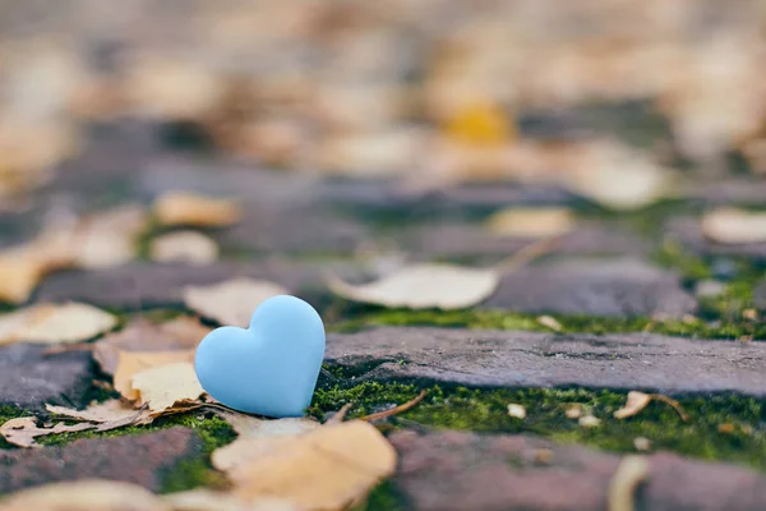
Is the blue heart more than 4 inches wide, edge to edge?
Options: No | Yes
No

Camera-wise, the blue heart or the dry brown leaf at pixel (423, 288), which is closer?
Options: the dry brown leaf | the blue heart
the blue heart

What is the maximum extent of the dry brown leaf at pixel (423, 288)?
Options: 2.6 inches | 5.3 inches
2.6 inches

